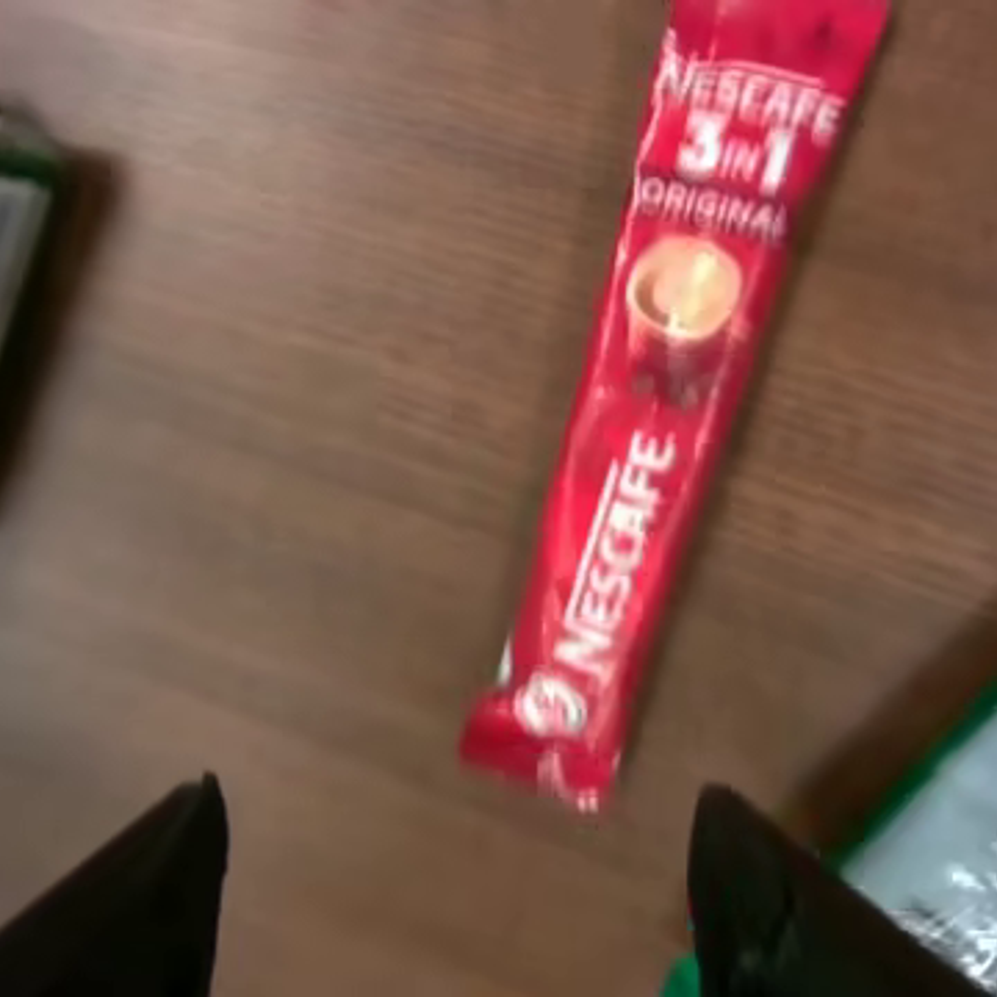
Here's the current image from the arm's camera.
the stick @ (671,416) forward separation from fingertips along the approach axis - 79 mm
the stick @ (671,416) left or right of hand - right
